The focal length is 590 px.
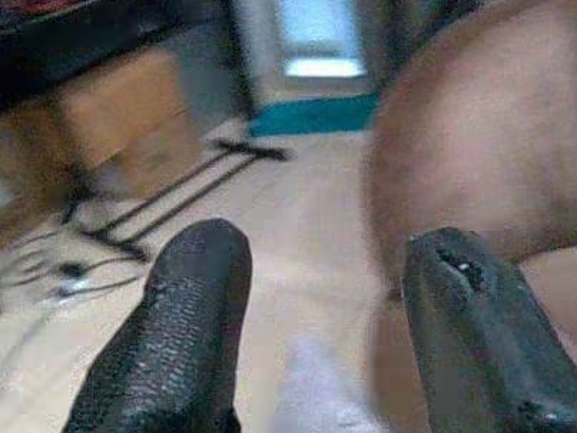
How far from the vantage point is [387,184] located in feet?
2.364

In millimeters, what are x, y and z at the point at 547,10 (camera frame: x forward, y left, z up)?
(787, -349, 277)

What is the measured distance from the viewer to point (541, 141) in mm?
770

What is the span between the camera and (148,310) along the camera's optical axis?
0.071 meters

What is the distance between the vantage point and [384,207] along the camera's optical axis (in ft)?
2.378

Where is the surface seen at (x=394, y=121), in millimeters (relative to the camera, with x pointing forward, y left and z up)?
(740, -133, 120)

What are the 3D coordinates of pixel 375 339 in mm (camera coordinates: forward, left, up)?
(788, -117, -163)

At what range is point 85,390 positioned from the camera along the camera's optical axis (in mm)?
66

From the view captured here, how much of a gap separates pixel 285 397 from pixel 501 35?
550 millimetres

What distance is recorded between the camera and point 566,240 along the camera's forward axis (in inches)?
32.76

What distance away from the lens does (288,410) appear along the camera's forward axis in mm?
718

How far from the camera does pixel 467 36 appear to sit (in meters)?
0.789

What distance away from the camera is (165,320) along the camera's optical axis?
6.8 cm
